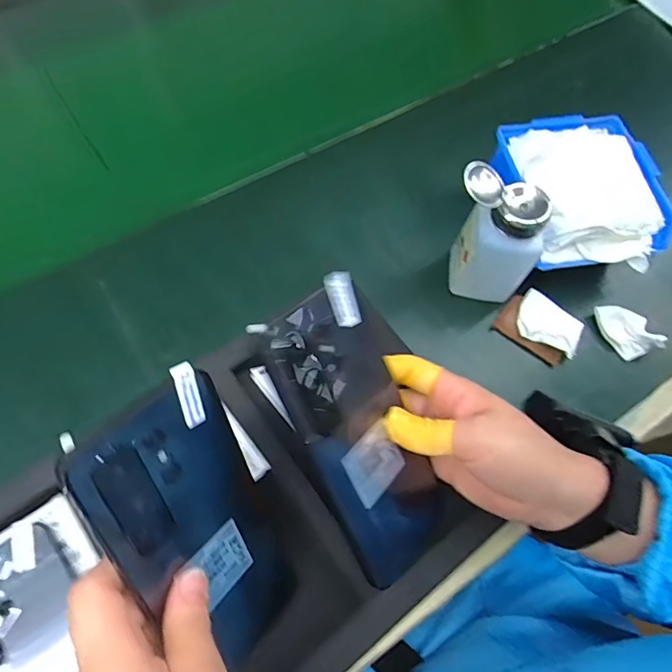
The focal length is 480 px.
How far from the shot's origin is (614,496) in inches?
10.78

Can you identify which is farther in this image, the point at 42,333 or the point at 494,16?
the point at 494,16

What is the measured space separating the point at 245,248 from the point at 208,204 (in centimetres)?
5.8

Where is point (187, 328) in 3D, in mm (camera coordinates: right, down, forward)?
(-126, -7, 403)

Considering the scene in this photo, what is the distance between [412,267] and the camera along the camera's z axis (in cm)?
43.5

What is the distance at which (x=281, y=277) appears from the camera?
1.404ft

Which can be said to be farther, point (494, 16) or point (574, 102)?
point (494, 16)

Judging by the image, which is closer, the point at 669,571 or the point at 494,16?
the point at 669,571

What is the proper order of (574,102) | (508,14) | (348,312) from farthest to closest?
(508,14) → (574,102) → (348,312)

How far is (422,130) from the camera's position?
1.770 ft

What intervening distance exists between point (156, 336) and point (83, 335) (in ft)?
0.19

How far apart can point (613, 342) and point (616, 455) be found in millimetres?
164

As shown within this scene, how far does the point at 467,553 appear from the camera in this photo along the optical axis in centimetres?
34.2

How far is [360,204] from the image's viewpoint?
18.09 inches

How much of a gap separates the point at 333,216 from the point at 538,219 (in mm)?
182

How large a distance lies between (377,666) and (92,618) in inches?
10.49

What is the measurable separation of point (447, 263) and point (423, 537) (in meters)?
0.23

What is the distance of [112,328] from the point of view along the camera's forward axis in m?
0.39

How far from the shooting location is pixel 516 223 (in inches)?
13.57

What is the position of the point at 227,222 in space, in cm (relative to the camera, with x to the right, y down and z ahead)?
(-10.0, -10.5, 44.1)

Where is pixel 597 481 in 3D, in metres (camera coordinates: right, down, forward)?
(0.147, 0.082, 0.272)

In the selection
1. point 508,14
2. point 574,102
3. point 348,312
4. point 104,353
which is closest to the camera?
point 348,312

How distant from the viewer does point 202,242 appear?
43.4 cm
